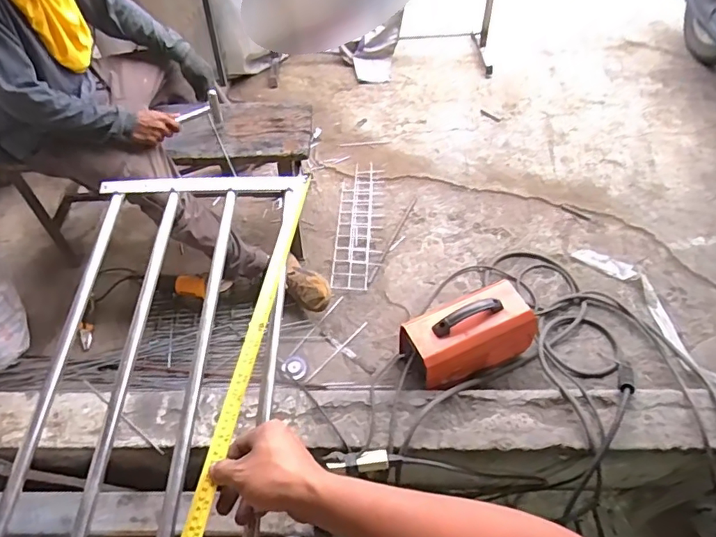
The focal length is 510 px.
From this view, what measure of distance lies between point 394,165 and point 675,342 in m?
1.035

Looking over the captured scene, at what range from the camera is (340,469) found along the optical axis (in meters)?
1.150

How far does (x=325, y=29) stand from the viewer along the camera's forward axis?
88.81 inches

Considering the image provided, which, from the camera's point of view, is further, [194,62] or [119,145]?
[194,62]

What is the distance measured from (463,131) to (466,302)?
0.946 metres

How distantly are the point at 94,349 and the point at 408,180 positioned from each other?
3.848ft

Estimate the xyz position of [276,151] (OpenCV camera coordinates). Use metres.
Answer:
(-0.223, -0.320, 1.390)

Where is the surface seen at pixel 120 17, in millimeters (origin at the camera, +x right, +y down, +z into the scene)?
(-639, -675, 1348)

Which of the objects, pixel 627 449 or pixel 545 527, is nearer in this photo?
pixel 545 527

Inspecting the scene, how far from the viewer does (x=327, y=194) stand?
71.24 inches

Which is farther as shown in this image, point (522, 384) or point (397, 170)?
point (397, 170)

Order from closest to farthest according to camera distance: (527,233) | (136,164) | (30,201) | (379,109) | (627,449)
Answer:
1. (627,449)
2. (136,164)
3. (30,201)
4. (527,233)
5. (379,109)

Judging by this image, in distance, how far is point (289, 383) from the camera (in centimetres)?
129.9

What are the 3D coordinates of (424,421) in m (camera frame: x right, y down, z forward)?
(0.164, 0.377, 1.273)

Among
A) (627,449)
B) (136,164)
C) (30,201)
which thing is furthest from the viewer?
(30,201)

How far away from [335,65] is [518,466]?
1.789m

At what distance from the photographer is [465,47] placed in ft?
7.598

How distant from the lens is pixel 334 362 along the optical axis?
1.427 meters

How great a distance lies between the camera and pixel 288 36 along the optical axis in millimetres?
2297

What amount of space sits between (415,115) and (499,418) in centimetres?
130.4

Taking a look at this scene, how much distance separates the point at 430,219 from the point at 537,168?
479 mm

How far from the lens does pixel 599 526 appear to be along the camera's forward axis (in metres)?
1.399

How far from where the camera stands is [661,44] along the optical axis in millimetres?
2346
